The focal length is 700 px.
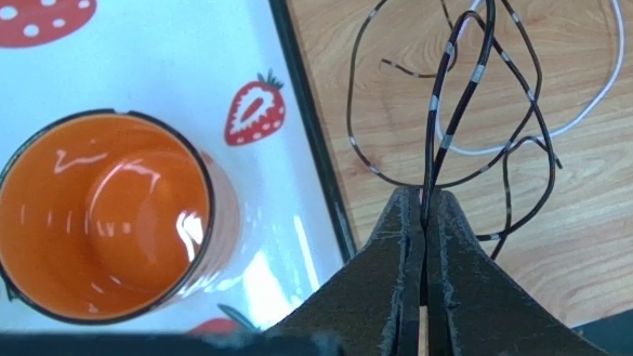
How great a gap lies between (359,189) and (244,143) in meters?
0.067

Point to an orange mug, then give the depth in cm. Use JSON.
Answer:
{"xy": [102, 211], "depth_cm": 38.2}

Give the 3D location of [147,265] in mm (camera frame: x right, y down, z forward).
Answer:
(-84, 44, 381)

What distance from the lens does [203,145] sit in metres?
0.391

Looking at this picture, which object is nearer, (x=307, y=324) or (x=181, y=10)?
(x=307, y=324)

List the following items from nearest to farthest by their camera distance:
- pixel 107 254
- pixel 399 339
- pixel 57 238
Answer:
pixel 399 339 < pixel 57 238 < pixel 107 254

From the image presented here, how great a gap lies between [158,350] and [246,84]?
36.3 cm

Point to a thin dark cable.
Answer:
(437, 115)

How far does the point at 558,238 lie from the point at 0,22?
326 millimetres

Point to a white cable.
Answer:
(620,55)

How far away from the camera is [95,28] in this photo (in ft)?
1.313

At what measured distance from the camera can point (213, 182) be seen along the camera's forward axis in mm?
305

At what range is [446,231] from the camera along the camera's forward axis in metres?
0.113

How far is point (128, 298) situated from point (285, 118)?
118mm

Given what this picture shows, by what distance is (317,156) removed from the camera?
377 millimetres

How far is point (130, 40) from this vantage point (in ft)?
1.307

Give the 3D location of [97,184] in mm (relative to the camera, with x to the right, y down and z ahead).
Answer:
(-108, 2, 377)

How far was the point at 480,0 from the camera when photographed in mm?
389

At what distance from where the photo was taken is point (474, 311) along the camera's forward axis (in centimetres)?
8.2

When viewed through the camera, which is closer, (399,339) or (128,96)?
(399,339)
